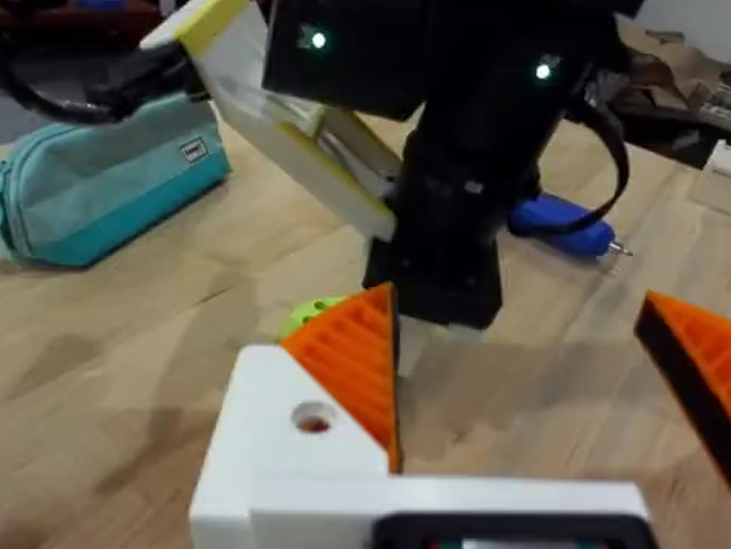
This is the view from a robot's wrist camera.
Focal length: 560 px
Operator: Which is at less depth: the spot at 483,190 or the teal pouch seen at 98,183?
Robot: spot at 483,190
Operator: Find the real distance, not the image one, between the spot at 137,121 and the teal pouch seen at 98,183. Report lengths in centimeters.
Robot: 6.6
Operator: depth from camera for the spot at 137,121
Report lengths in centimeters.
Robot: 47.3
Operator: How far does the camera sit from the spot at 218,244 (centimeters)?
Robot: 49.4
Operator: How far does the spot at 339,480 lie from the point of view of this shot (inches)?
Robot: 3.9
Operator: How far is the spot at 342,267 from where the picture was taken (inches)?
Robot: 19.5
